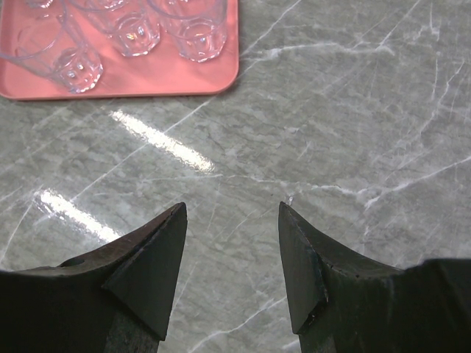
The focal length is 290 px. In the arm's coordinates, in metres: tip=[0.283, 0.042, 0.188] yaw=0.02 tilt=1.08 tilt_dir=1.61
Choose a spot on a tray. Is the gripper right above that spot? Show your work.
Tray: pixel (160, 73)
Going straight down, the gripper lands at: (242, 224)
Error right in the picture ≈ -0.102 m
Error up in the picture ≈ 0.185 m
Picture right, in the arm's axes = (cos(yaw), sin(yaw)) = (cos(0.02), sin(0.02)) = (1.000, 0.020)
Picture up, in the arm's axes = (-sin(yaw), cos(yaw)) = (-0.020, 1.000)
Move = error right × picture right + error up × picture up = -0.102 × (1.000, 0.020) + 0.185 × (-0.020, 1.000) = (-0.106, 0.183) m
New position = tip + move = (0.283, 0.042) + (-0.106, 0.183) = (0.177, 0.225) m
Distance to move = √((-0.106)² + 0.183²) = 0.211 m
Lined up (within 0.02 m)? 0.211 ≥ 0.02, so no
